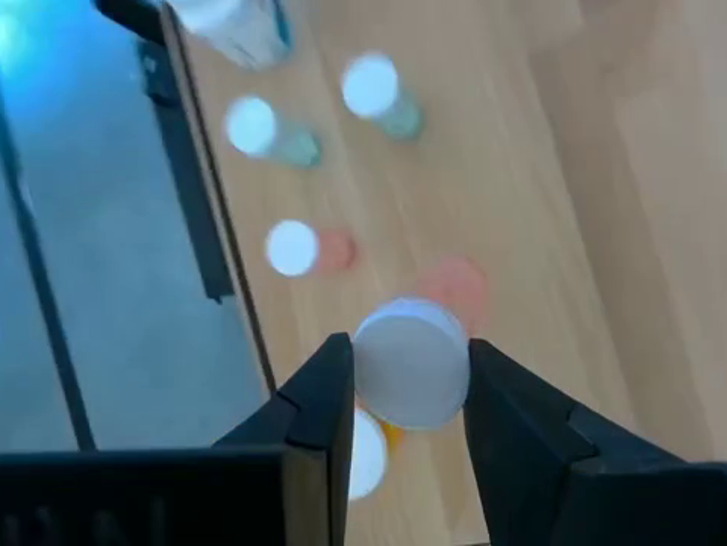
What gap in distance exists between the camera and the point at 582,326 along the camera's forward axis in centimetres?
25.4

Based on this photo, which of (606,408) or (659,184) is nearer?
(606,408)

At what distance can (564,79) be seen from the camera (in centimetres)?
29.3

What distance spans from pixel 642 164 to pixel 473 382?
0.25m

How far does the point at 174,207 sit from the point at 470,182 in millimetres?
1241

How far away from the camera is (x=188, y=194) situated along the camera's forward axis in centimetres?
79.8

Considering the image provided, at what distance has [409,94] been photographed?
0.894ft

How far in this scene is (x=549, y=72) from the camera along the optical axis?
0.30 m

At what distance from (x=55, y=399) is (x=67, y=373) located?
0.10 meters

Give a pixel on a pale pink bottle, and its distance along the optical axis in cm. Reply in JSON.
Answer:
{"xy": [409, 361], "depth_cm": 9.9}

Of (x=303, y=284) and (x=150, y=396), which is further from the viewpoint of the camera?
(x=150, y=396)

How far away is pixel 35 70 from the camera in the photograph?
151.6cm

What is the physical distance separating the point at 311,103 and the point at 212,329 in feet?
3.74

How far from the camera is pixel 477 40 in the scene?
0.27m

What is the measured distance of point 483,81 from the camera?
10.46 inches

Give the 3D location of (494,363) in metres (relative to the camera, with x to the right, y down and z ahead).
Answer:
(0.023, 0.016, 0.087)

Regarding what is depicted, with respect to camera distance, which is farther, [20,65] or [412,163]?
[20,65]

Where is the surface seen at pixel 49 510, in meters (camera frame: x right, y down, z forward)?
(-0.023, 0.017, 0.036)
